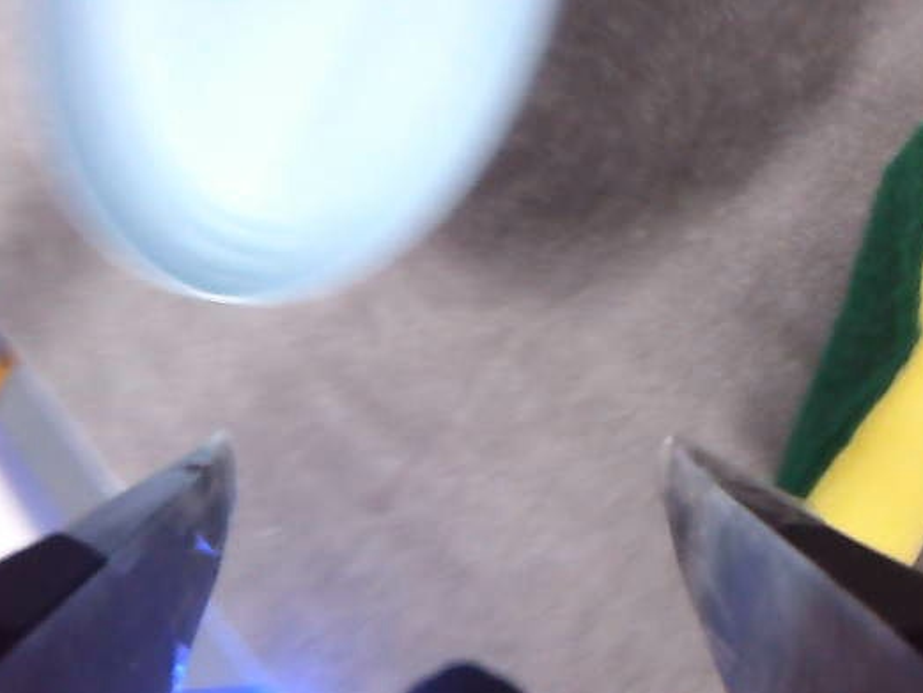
Q: Operator question: how far should I jog the arm left/right and up/down to center on the plate seen at (x=296, y=78) in millimetres? Answer in a sentence.
A: Jog 46 mm left and 49 mm up.
Q: Fingertips to the sponge seen at (x=909, y=362): how far in millimetres? Answer in a sentence.
A: The fingertips are 113 mm from the sponge seen at (x=909, y=362).
Q: If the hand keeps moving straight where it points, how far until the fingertips are level with the plate seen at (x=296, y=78) in millimetres? Tell me briefly.
A: Looks like 132 mm.
